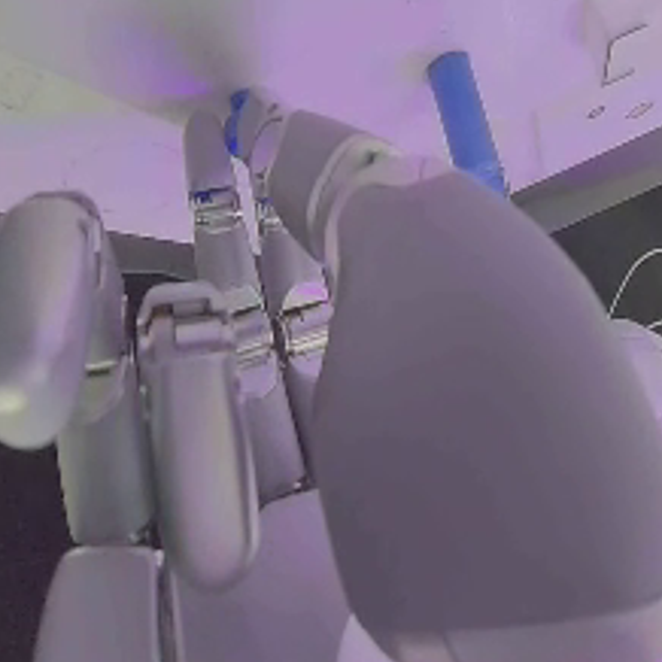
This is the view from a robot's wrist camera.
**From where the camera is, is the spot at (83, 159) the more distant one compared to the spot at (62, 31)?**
Yes.

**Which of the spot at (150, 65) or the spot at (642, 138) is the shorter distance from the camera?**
Closer: the spot at (150, 65)

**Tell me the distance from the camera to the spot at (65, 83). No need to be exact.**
Estimated at 4 inches.

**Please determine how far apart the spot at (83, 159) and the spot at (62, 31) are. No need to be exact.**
Around 3 inches, point to point.

